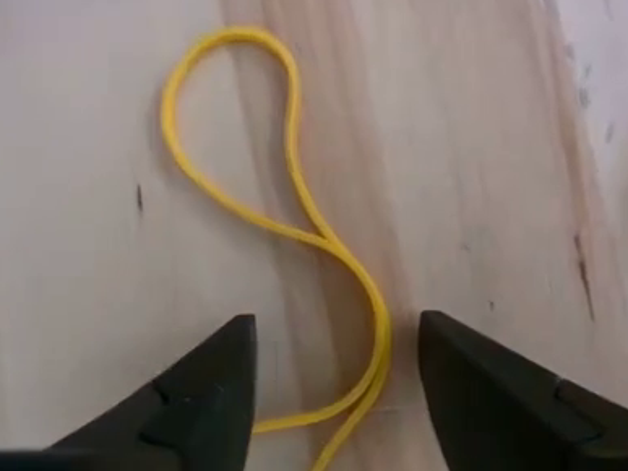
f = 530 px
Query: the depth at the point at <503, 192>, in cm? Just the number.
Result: 10.9
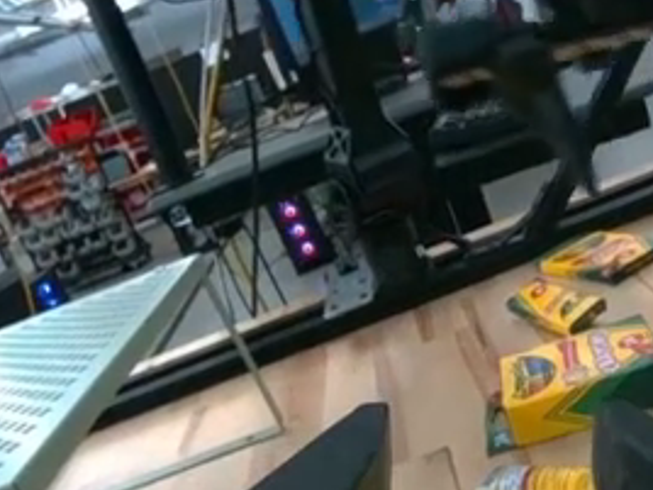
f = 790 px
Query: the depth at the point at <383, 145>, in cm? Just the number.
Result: 71.1
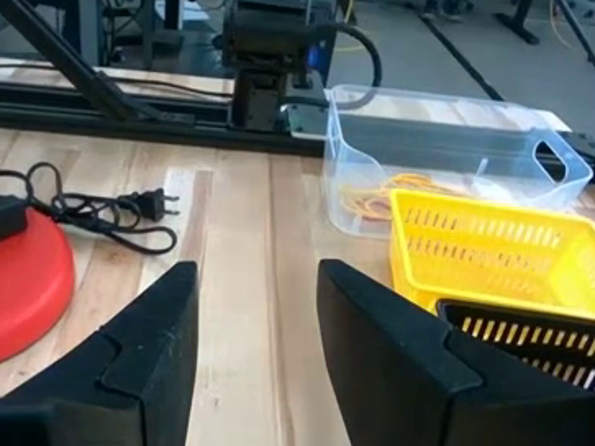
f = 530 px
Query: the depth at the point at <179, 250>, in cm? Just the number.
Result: 41.1
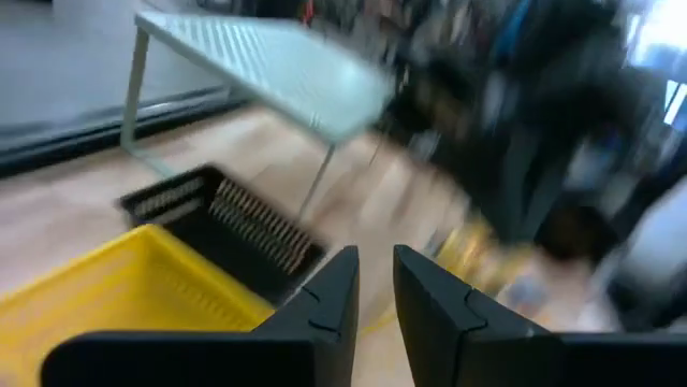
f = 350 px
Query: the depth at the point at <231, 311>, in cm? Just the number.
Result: 24.8
